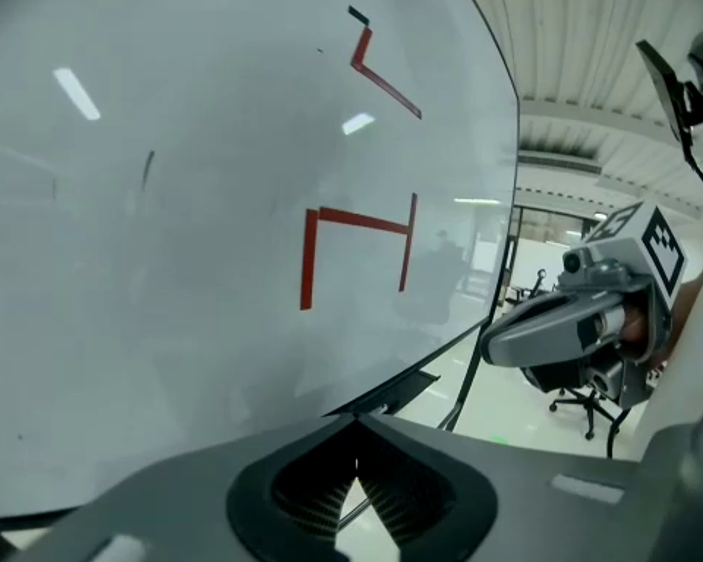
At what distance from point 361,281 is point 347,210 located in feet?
0.233

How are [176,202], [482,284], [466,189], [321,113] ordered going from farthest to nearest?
[482,284] > [466,189] > [321,113] > [176,202]

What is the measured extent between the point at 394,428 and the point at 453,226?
0.346m

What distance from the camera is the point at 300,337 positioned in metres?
0.183

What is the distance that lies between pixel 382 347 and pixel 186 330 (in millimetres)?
223

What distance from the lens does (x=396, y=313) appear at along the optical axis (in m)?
0.281

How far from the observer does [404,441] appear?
0.071 meters

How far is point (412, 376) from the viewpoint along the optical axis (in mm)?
342

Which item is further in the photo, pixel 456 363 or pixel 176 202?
pixel 456 363

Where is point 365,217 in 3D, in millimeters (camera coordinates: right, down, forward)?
(13, -61, 208)

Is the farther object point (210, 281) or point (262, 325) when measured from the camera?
point (262, 325)

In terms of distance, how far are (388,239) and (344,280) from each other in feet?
0.240

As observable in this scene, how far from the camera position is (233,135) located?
0.383ft

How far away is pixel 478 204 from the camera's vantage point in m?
0.424

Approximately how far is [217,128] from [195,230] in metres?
0.063

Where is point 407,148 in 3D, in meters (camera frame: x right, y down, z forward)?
(0.062, -0.152, 0.231)

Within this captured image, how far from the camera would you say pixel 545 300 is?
0.499 ft

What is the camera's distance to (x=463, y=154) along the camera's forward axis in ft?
1.096

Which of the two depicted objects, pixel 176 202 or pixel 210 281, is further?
pixel 210 281

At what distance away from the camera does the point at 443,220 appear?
0.321 meters

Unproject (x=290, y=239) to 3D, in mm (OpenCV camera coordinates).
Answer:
(-45, -31, 160)

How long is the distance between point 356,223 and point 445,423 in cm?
95.9

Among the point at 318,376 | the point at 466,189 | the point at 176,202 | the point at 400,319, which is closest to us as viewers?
the point at 176,202
